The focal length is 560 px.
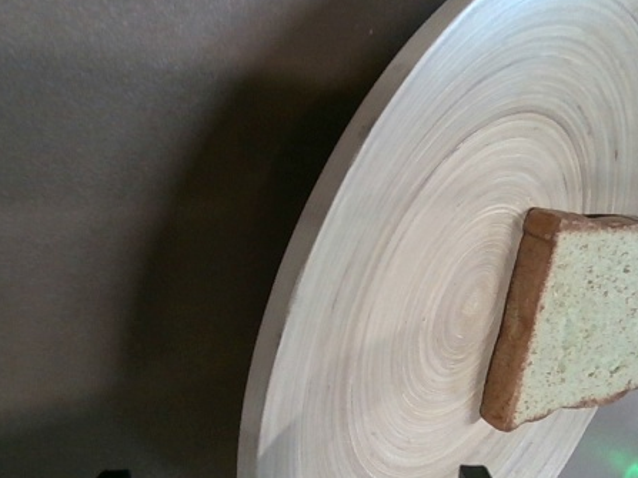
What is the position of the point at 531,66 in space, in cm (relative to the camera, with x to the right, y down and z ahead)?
(7.8, -6.3, 20.3)

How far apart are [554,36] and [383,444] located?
6.81 inches

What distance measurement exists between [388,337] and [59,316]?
11.8cm

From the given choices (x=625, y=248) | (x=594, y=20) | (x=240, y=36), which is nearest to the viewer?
(x=240, y=36)

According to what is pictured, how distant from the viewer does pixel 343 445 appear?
0.20 m

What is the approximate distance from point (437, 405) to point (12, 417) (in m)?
0.18

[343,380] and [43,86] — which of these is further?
[343,380]

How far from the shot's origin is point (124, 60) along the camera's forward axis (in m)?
0.13

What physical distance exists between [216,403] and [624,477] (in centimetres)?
80.7

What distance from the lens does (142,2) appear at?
0.420 feet

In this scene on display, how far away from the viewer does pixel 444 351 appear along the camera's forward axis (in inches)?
9.76

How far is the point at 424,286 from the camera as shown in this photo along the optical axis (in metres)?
0.22

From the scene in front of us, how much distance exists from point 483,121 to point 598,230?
0.337 feet

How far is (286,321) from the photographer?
0.13m

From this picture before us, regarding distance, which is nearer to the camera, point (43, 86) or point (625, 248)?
point (43, 86)

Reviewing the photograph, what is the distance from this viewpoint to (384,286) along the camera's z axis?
0.20 m

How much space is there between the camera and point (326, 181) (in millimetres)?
135

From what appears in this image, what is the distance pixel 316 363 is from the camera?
6.59 inches

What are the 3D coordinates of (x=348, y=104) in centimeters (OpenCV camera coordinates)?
(1.0, -4.3, 18.2)

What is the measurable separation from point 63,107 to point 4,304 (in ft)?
0.15

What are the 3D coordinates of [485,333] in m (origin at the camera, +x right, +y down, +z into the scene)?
(0.083, 0.047, 0.271)

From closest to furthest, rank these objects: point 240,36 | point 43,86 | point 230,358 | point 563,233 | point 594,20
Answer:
1. point 43,86
2. point 240,36
3. point 230,358
4. point 594,20
5. point 563,233

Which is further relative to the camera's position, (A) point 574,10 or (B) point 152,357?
(A) point 574,10
